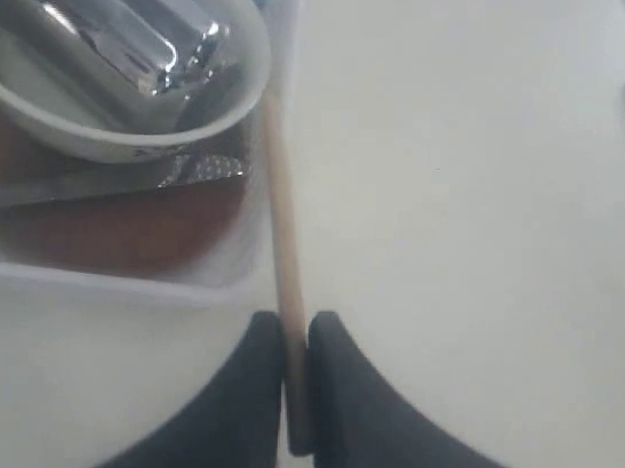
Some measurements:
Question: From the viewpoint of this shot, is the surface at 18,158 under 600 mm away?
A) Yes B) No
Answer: A)

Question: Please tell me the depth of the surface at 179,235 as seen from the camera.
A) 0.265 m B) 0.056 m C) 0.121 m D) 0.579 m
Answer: A)

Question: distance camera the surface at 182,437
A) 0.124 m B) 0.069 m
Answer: B)

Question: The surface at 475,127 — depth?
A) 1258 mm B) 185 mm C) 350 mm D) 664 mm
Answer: C)

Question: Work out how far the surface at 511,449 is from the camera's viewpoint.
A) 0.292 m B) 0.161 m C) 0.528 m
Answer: A)

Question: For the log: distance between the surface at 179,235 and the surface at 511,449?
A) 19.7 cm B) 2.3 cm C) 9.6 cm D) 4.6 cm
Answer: A)

